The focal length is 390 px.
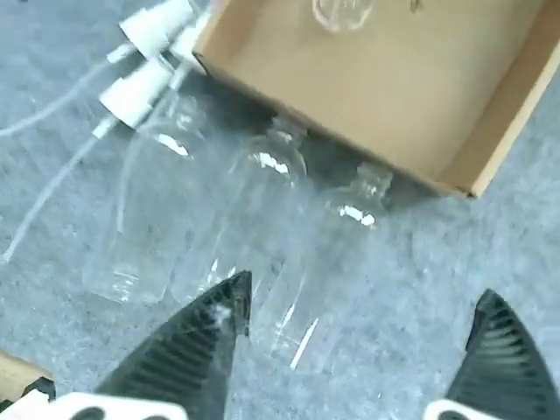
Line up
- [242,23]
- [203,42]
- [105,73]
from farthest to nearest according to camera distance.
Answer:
[105,73], [242,23], [203,42]

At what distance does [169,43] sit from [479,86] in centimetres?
17.4

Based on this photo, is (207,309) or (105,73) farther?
(105,73)

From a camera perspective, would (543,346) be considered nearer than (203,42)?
No

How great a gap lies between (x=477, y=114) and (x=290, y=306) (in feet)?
0.487

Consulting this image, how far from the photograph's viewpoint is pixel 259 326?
0.227 m

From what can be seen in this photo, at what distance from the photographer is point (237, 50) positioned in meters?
0.220

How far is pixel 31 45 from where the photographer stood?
23.5 centimetres

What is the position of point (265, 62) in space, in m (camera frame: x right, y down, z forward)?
(-0.014, -0.084, 0.223)

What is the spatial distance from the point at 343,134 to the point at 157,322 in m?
0.152

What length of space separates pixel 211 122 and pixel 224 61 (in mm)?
34

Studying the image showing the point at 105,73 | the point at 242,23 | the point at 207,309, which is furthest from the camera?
the point at 105,73

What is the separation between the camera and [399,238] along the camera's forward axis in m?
0.220

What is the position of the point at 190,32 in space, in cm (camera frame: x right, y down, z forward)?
(-5.3, -9.5, 21.2)

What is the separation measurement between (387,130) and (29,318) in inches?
9.32

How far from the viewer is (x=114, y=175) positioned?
0.757 feet

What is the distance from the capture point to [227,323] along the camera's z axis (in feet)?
0.357

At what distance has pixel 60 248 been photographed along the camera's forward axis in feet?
0.766

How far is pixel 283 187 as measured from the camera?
0.736ft

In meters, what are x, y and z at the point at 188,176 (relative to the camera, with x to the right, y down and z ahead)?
(-0.058, -0.020, 0.226)

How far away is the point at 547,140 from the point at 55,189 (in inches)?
11.01

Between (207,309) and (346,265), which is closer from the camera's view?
(207,309)

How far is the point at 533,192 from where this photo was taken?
21.5 cm
